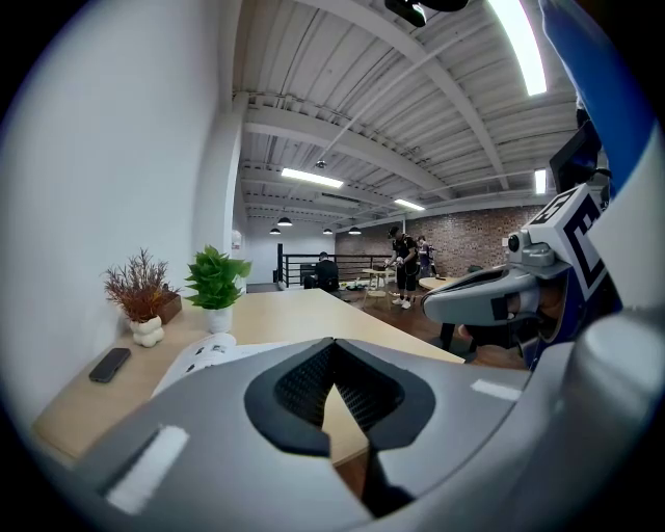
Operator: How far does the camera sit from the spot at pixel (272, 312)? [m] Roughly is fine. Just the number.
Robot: 0.7
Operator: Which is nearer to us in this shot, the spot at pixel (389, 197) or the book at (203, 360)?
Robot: book at (203, 360)
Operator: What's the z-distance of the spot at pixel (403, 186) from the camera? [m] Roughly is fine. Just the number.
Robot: 3.7
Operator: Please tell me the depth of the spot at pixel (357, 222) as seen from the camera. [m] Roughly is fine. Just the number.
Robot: 5.4
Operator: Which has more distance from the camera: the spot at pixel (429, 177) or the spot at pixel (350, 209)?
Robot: spot at pixel (350, 209)
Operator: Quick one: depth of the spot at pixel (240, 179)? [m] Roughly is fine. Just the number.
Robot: 2.9
